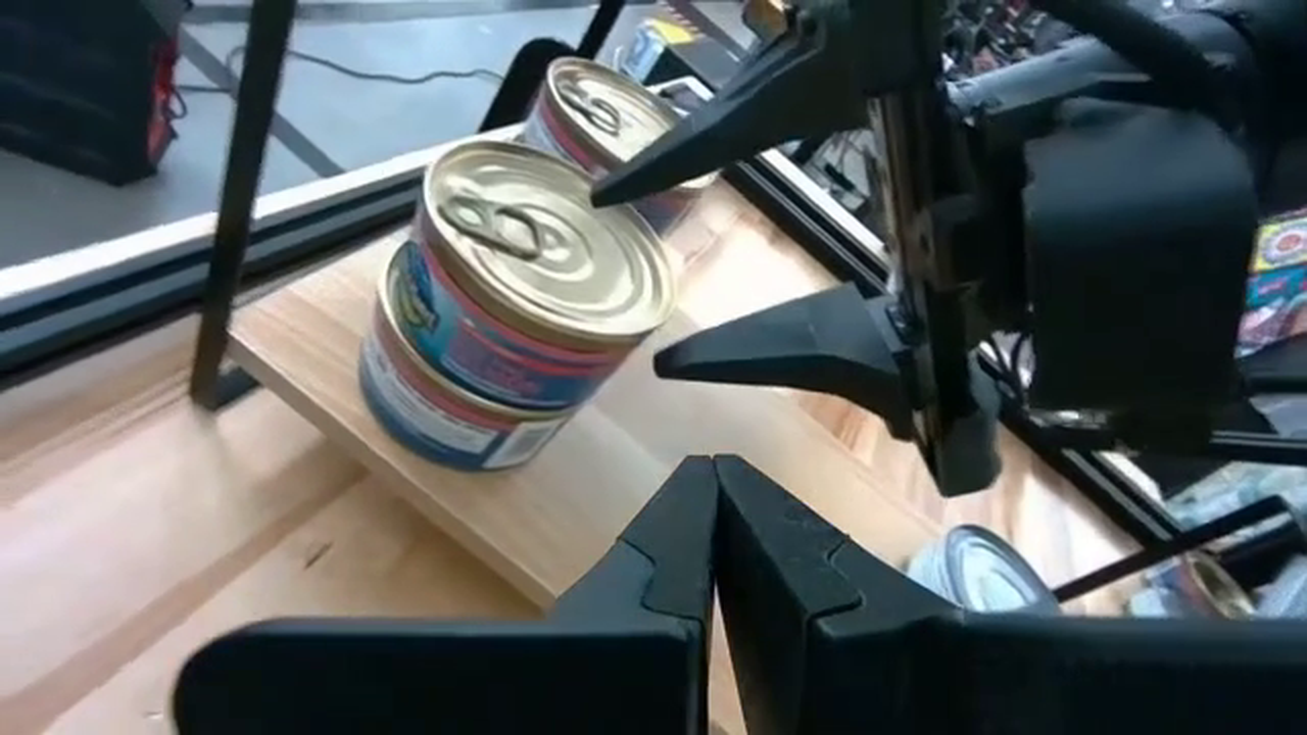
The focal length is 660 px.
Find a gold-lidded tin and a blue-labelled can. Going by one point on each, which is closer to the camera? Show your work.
Gold-lidded tin: at (538, 272), depth ≈ 19.9 cm
Blue-labelled can: at (464, 431), depth ≈ 22.0 cm
Compare the depths: 19.9 < 22.0
Answer: gold-lidded tin
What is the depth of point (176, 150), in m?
1.380
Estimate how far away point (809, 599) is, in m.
0.061
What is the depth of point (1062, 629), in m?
0.035
